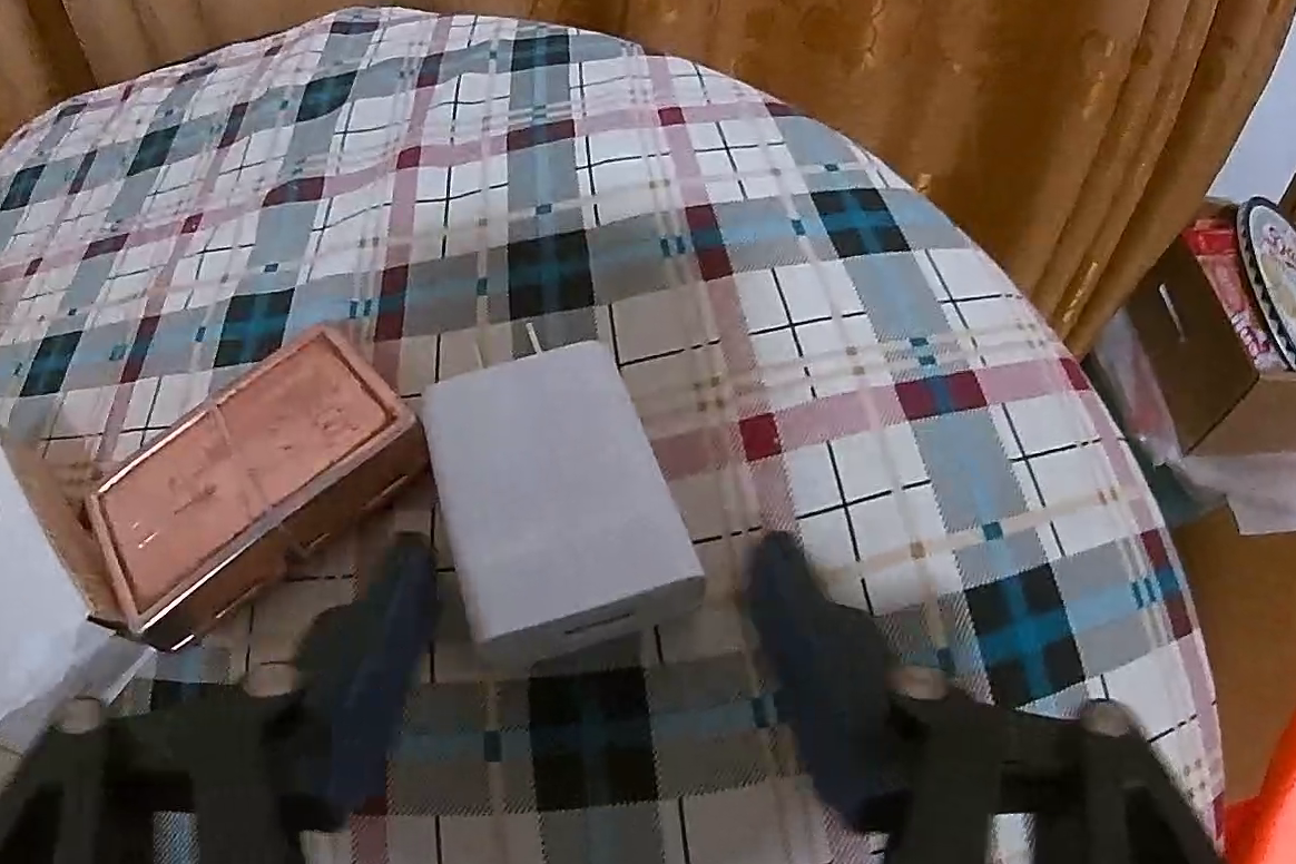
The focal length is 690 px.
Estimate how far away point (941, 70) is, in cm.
44.7
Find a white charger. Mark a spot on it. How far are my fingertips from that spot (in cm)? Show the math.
Where the fingertips would meet: at (594, 558), depth ~ 12.9 cm
White charger: at (555, 494), depth ~ 11.3 cm
Forward = object depth - fingertip depth = 11.3 - 12.9 = -1.6 cm
Right of the fingertips ~ -0.7 cm
Down from the fingertips ~ -1.6 cm
Distance = sqrt(forward**2 + right**2 + down**2) = sqrt((-1.6)**2 + (-0.7)**2 + (-1.6)**2) = 2.4 cm
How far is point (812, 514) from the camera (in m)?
0.123
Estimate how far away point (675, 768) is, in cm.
10.0
